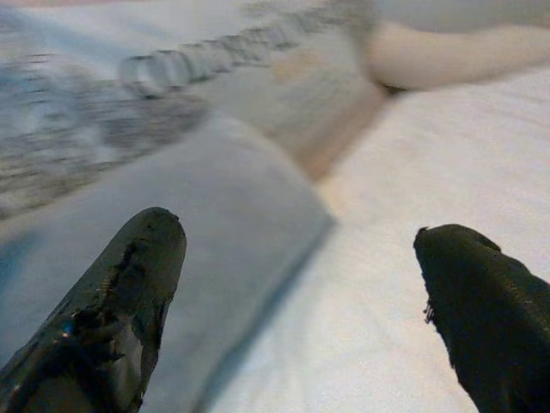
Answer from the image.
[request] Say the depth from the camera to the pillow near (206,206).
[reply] about 13.8in
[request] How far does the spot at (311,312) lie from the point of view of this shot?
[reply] about 14.5in
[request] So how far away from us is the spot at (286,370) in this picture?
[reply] about 12.4in
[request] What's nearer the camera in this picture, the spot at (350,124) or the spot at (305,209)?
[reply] the spot at (305,209)
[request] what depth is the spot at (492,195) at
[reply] about 18.1in
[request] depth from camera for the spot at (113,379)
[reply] about 2.4in
